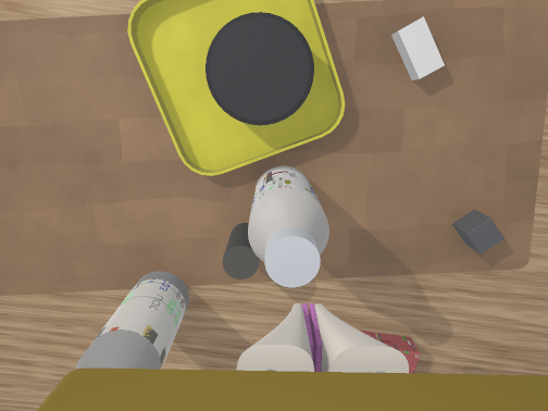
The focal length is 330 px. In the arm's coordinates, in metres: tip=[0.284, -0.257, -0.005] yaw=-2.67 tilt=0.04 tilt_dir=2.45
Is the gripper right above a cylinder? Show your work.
Cylinder: at (239, 254)
Going straight down, the gripper lands at: (299, 268)
Gap right in the picture ≈ -0.043 m
Gap up in the picture ≈ -0.023 m (measured in the arm's xy plane; from this camera angle, the point appears above the landing spot)
Picture right, in the arm's axes = (cos(yaw), sin(yaw)) = (cos(-2.67), sin(-2.67)) = (-0.891, -0.454)
Picture up, in the arm's axes = (-sin(yaw), cos(yaw)) = (0.454, -0.891)
Move = gap right × picture right + gap up × picture up = -0.043 × (-0.891, -0.454) + (-0.023) × (0.454, -0.891) = (0.028, 0.040) m
Target = tip + move = (0.284, -0.257) + (0.028, 0.040) = (0.312, -0.217) m
Length of the move = √(0.028² + 0.040²) = 0.049 m
Lined up (within 0.02 m)? 0.049 ≥ 0.02, so no
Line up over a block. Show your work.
Block: at (478, 232)
Going straight down, the gripper lands at: (299, 268)
Gap right in the picture ≈ 0.169 m
Gap up in the picture ≈ -0.011 m (measured in the arm's xy plane; from this camera angle, the point appears above the landing spot)
Picture right, in the arm's axes = (cos(yaw), sin(yaw)) = (cos(-2.67), sin(-2.67)) = (-0.891, -0.454)
Picture up, in the arm's axes = (-sin(yaw), cos(yaw)) = (0.454, -0.891)
Move = gap right × picture right + gap up × picture up = 0.169 × (-0.891, -0.454) + (-0.011) × (0.454, -0.891) = (-0.156, -0.067) m
Target = tip + move = (0.284, -0.257) + (-0.156, -0.067) = (0.128, -0.324) m
Length of the move = √((-0.156)² + (-0.067)²) = 0.170 m
Lined up already (within 0.02 m)? 0.170 ≥ 0.02, so no
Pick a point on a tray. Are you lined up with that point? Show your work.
Tray: at (186, 37)
Going straight down, the gripper lands at: (299, 268)
Gap right in the picture ≈ -0.093 m
Gap up in the picture ≈ 0.153 m
Picture right, in the arm's axes = (cos(yaw), sin(yaw)) = (cos(-2.67), sin(-2.67)) = (-0.891, -0.454)
Picture up, in the arm's axes = (-sin(yaw), cos(yaw)) = (0.454, -0.891)
Move = gap right × picture right + gap up × picture up = -0.093 × (-0.891, -0.454) + 0.153 × (0.454, -0.891) = (0.152, -0.094) m
Target = tip + move = (0.284, -0.257) + (0.152, -0.094) = (0.436, -0.351) m
Length of the move = √(0.152² + (-0.094)²) = 0.179 m
Lined up (within 0.02 m)? 0.179 ≥ 0.02, so no
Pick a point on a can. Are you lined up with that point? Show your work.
Can: at (260, 69)
Going straight down, the gripper lands at: (299, 268)
Gap right in the picture ≈ -0.028 m
Gap up in the picture ≈ 0.124 m
Picture right, in the arm's axes = (cos(yaw), sin(yaw)) = (cos(-2.67), sin(-2.67)) = (-0.891, -0.454)
Picture up, in the arm's axes = (-sin(yaw), cos(yaw)) = (0.454, -0.891)
Move = gap right × picture right + gap up × picture up = -0.028 × (-0.891, -0.454) + 0.124 × (0.454, -0.891) = (0.081, -0.098) m
Target = tip + move = (0.284, -0.257) + (0.081, -0.098) = (0.365, -0.355) m
Length of the move = √(0.081² + (-0.098)²) = 0.127 m
Lined up (within 0.02 m)? 0.127 ≥ 0.02, so no
